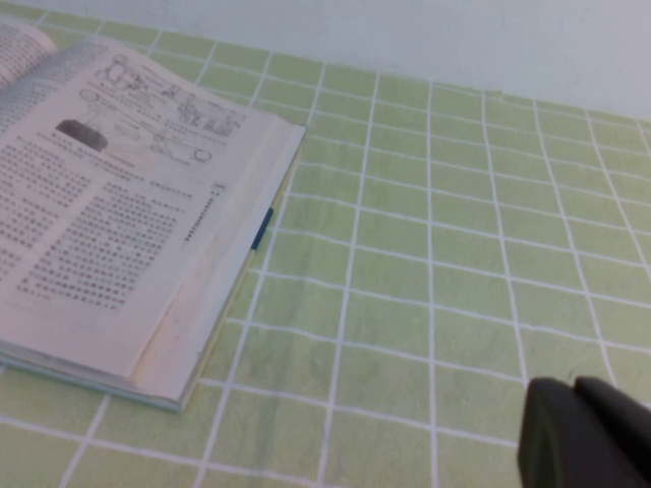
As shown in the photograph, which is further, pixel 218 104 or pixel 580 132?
pixel 580 132

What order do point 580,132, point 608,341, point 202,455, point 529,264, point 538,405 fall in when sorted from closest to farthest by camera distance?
point 538,405
point 202,455
point 608,341
point 529,264
point 580,132

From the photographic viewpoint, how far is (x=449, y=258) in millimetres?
373

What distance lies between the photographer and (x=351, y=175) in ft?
1.40

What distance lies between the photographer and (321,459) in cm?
25.7

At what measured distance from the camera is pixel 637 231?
430 mm

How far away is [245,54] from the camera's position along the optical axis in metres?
0.54

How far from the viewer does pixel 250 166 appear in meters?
0.41

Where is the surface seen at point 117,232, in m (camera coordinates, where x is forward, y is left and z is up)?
(0.325, 0.108, 0.013)

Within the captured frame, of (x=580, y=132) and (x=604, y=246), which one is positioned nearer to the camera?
(x=604, y=246)

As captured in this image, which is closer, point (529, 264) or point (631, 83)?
point (529, 264)

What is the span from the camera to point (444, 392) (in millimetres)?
295

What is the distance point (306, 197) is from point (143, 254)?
4.70 inches

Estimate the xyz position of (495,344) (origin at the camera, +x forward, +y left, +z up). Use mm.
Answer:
(325, -91, -46)

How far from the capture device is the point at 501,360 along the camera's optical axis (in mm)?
317

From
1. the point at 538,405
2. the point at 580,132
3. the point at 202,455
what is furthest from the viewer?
the point at 580,132

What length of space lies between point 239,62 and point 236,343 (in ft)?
1.02

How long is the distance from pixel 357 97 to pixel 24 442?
0.37m

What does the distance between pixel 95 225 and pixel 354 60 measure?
318 millimetres

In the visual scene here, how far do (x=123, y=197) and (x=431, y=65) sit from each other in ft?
1.06

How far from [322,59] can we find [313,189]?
201 mm

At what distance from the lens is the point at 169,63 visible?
50.1 centimetres

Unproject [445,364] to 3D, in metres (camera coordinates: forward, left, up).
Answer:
(0.308, -0.061, -0.053)
